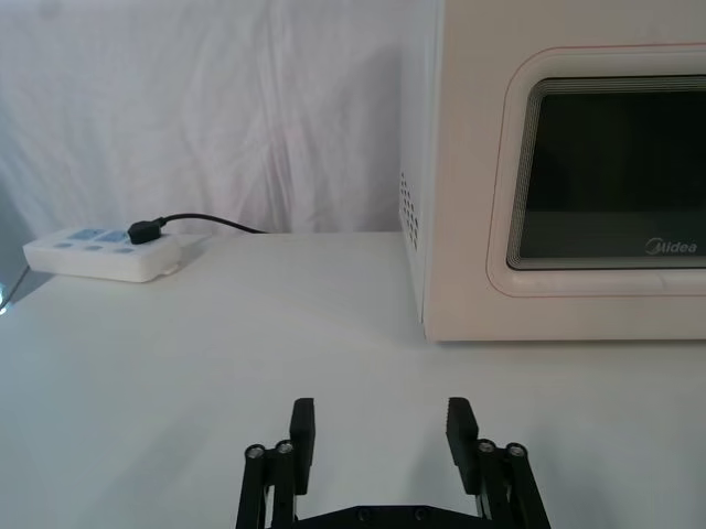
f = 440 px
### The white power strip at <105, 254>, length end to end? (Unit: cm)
Approximately 18.1cm.

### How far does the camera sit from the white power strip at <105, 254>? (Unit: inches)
The white power strip at <105, 254> sits about 18.5in away.

